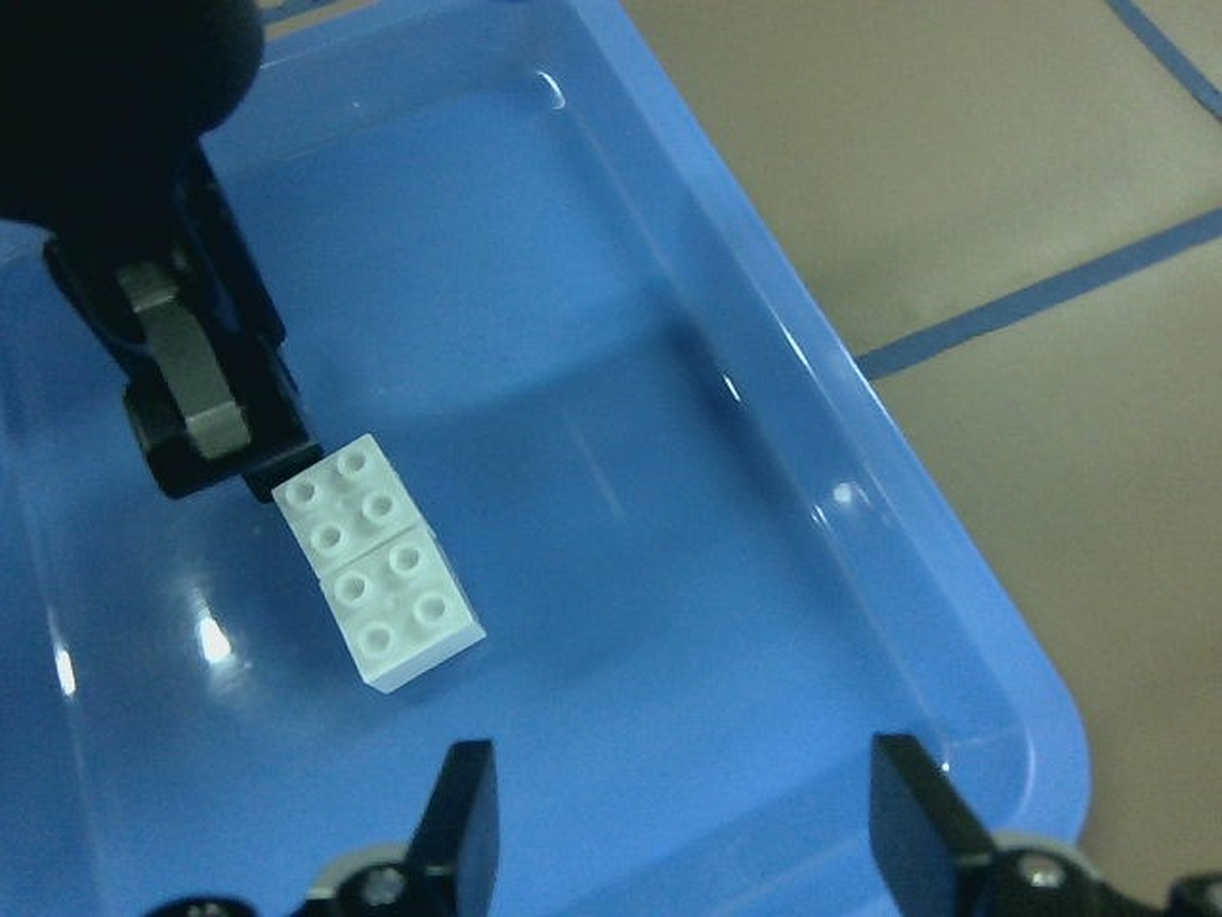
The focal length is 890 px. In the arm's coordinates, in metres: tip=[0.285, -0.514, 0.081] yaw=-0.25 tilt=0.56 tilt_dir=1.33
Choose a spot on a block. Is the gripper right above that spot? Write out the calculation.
Block: at (401, 610)
Spot straight below the gripper: (669, 817)
Error right in the image ~ -0.070 m
Error up in the image ~ 0.052 m
Image right, in the arm's axes = (cos(yaw), sin(yaw)) = (cos(-0.25), sin(-0.25)) = (0.969, -0.247)
Image up, in the arm's axes = (-sin(yaw), cos(yaw)) = (0.247, 0.969)
Move = error right * image right + error up * image up = -0.070 * (0.969, -0.247) + 0.052 * (0.247, 0.969) = (-0.055, 0.068) m
New position = tip + move = (0.285, -0.514) + (-0.055, 0.068) = (0.230, -0.446) m
Distance to move = sqrt((-0.055)**2 + 0.068**2) = 0.087 m
Lined up (within 0.02 m)? 0.087 >= 0.02, so no
